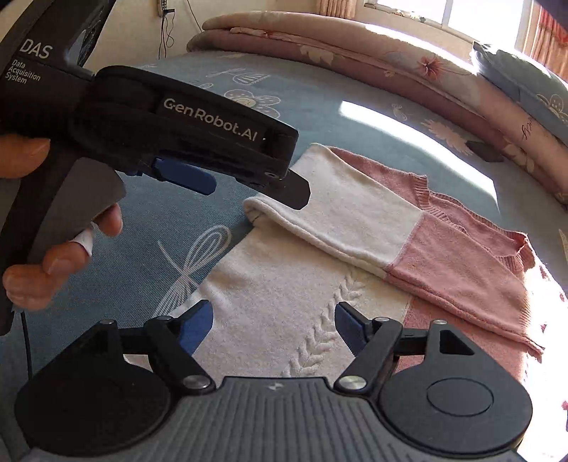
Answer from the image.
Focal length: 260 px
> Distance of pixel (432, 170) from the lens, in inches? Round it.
14
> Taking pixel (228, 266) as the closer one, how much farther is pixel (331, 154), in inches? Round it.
4
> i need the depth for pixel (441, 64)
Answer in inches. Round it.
20
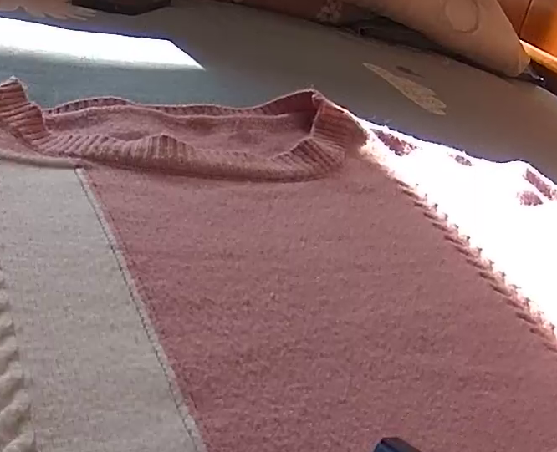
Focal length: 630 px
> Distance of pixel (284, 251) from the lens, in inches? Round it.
10
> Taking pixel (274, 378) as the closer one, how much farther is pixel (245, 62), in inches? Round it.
13
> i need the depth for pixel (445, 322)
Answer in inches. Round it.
10
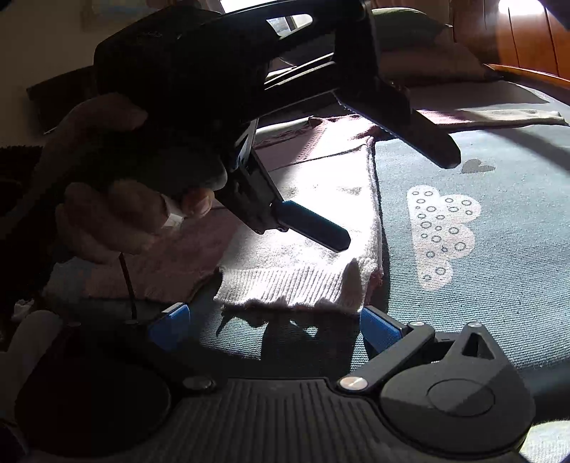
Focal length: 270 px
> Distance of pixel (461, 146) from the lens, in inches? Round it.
11
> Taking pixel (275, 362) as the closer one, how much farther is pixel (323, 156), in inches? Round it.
9
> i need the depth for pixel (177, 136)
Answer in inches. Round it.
4
